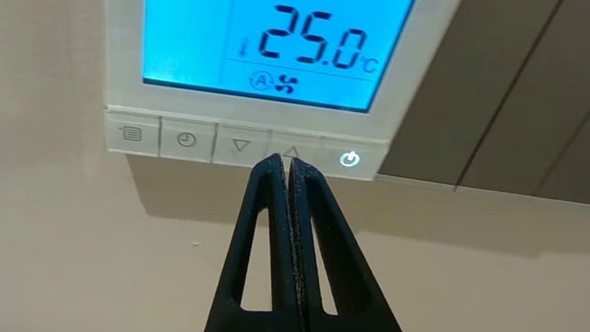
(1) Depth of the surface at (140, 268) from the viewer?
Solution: Estimated at 7.8 inches.
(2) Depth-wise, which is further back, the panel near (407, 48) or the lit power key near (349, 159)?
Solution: The lit power key is further.
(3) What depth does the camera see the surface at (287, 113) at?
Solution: The camera is 5.3 inches from the surface at (287, 113).
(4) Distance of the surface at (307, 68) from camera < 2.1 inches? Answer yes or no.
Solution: No.
